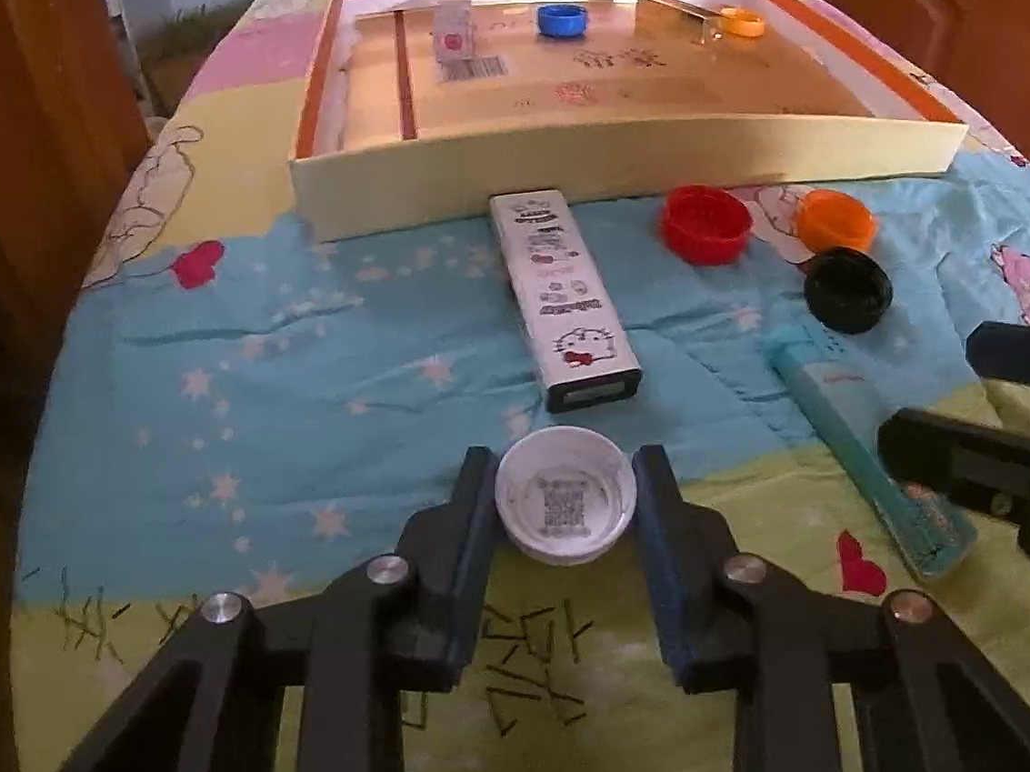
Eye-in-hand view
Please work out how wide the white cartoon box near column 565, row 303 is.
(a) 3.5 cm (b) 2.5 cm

(b)

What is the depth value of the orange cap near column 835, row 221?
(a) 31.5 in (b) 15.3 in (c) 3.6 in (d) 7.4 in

(d)

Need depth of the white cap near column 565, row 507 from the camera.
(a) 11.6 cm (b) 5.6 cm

(a)

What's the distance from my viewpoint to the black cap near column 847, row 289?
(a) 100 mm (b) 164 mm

(b)

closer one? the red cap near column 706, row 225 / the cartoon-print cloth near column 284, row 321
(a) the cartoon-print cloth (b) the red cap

(a)

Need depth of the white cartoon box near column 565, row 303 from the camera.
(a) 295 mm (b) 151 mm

(b)

